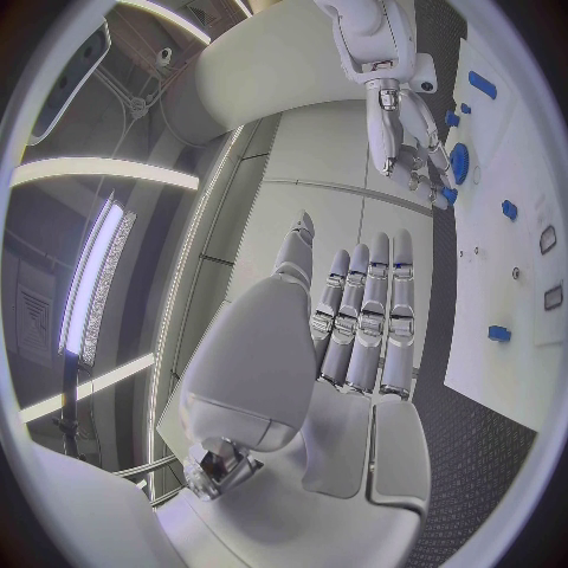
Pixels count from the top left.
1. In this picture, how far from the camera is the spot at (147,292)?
Around 55.8 in.
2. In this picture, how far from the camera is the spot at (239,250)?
Around 47.3 in.
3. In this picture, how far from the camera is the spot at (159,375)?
Around 61.2 in.
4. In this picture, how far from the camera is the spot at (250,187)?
Around 70.2 in.
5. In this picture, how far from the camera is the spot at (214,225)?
Around 74.4 in.
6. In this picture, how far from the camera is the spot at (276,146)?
Around 49.3 in.
